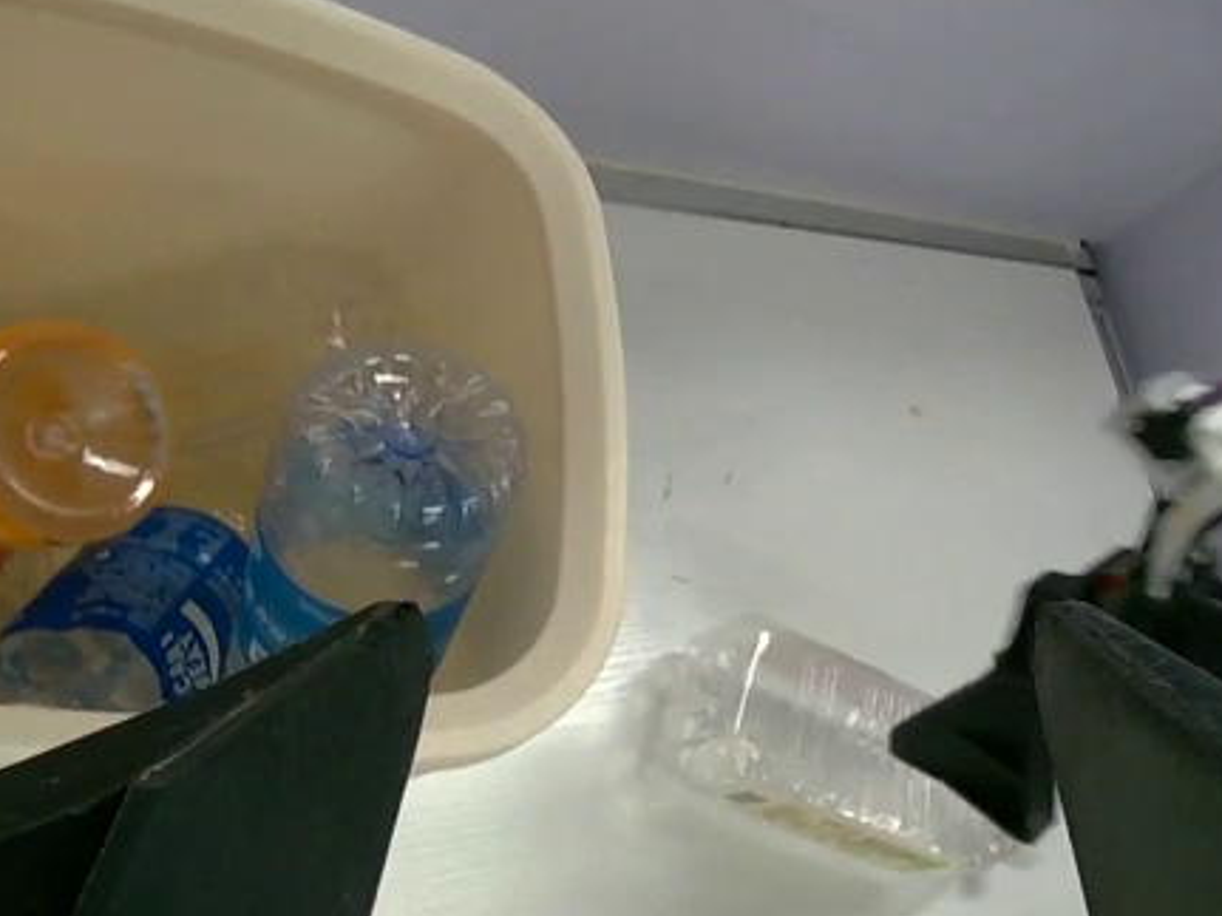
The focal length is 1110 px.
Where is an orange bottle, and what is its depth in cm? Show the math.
Position in the image: (21, 435)
Edges: (12, 327), (12, 545)
Apparent size = 545 - 327 = 218 px
Actual size ≈ 5.9 cm
Depth = focal length * actual size / apparent size = 1110 * 5.9 / 218 = 30.0 cm
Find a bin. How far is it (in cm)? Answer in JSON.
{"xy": [117, 123], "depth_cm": 31.3}
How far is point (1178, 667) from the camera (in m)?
0.12
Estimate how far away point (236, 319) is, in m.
0.37
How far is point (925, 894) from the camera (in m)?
0.63
